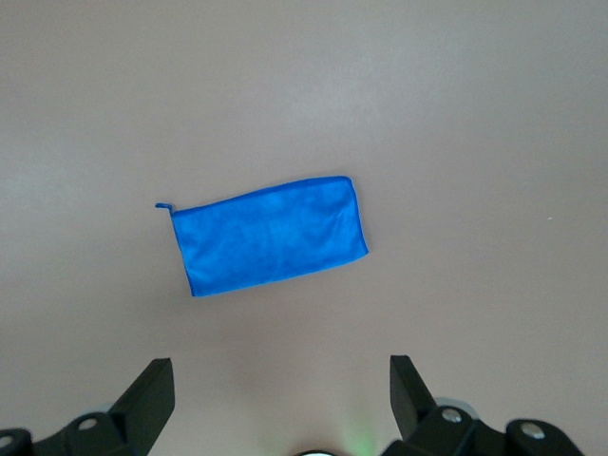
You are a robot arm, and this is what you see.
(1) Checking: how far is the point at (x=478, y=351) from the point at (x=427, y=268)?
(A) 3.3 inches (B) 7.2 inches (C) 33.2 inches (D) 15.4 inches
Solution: (B) 7.2 inches
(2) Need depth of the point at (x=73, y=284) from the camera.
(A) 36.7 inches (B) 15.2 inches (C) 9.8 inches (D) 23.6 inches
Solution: (D) 23.6 inches
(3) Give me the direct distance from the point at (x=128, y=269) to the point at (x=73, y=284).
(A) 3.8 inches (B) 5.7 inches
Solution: (A) 3.8 inches
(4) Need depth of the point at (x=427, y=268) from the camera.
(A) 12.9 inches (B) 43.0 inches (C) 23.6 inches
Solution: (C) 23.6 inches
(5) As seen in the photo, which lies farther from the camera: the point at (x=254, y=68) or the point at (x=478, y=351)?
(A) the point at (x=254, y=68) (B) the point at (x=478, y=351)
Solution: (B) the point at (x=478, y=351)
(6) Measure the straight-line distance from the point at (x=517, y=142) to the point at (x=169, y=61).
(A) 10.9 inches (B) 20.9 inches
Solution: (B) 20.9 inches
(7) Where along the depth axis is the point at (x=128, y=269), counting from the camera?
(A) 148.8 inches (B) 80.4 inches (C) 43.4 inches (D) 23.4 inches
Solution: (D) 23.4 inches
